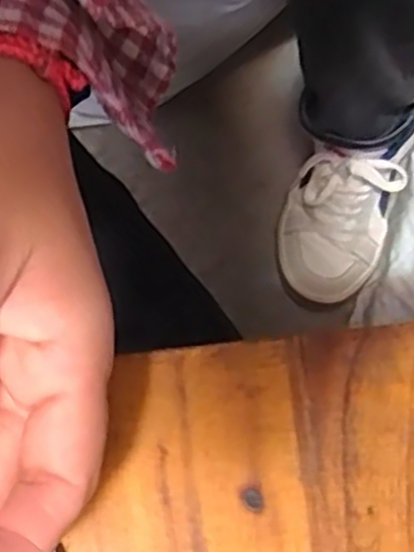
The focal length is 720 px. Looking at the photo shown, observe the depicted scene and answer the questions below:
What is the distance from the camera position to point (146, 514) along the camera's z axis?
21.0 cm

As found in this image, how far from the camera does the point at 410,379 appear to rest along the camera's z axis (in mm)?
224

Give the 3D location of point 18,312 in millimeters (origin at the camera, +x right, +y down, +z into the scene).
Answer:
(-46, 9, 172)

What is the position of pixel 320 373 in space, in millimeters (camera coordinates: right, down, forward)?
(34, 30, 223)

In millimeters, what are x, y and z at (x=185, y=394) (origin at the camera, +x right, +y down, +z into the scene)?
(-7, 37, 221)

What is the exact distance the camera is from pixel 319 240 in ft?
2.404

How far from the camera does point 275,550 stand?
0.680 feet

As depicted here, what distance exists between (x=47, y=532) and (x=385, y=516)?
0.329 feet

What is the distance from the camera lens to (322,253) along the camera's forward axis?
737 mm

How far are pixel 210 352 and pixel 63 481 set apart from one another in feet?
0.242

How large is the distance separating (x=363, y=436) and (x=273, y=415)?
1.05 inches

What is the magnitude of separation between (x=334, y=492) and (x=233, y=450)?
0.101 ft

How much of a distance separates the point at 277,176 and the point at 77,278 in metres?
0.661

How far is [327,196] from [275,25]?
0.691 ft

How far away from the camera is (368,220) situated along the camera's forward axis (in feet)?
2.350

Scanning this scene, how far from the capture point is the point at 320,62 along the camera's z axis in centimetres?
50.6

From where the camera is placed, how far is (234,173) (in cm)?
84.6

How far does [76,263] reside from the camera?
0.579 ft
